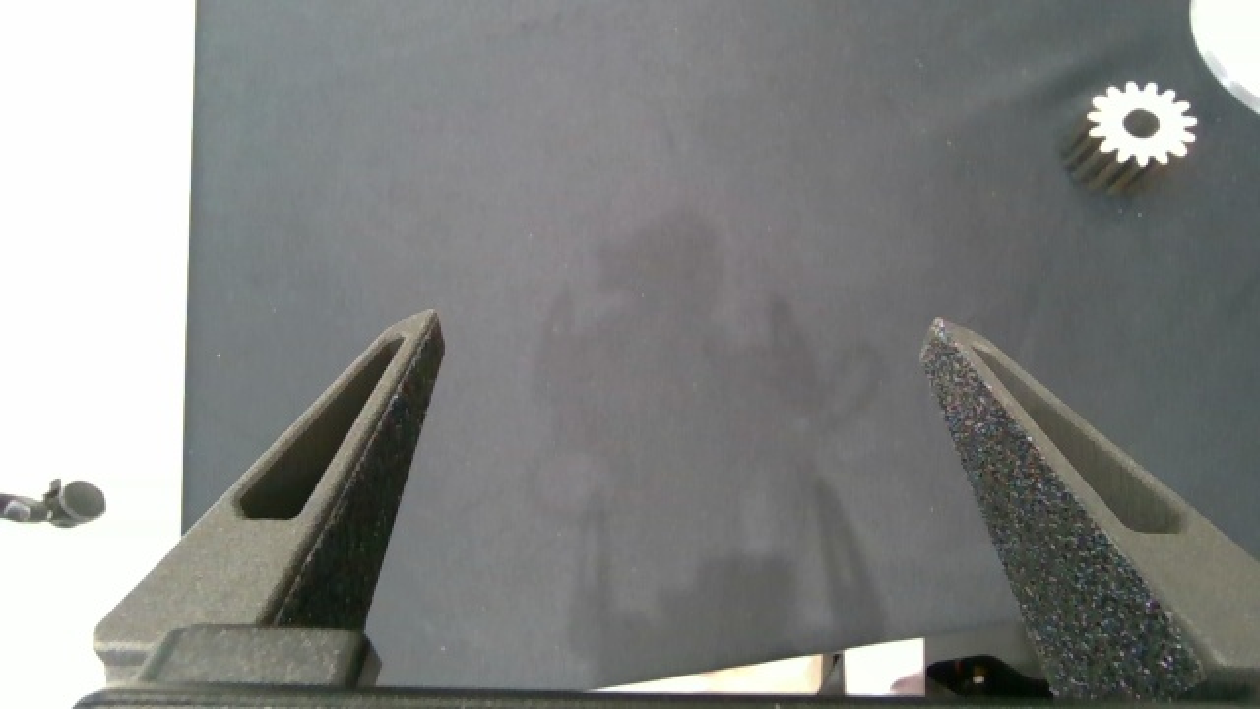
Query: Estimate the camera's range to the small silver toothed gear. [millimeters]
Result: Looks like 287 millimeters.
Query: Test: the small silver toothed gear width greater than 70 millimeters?
Result: no
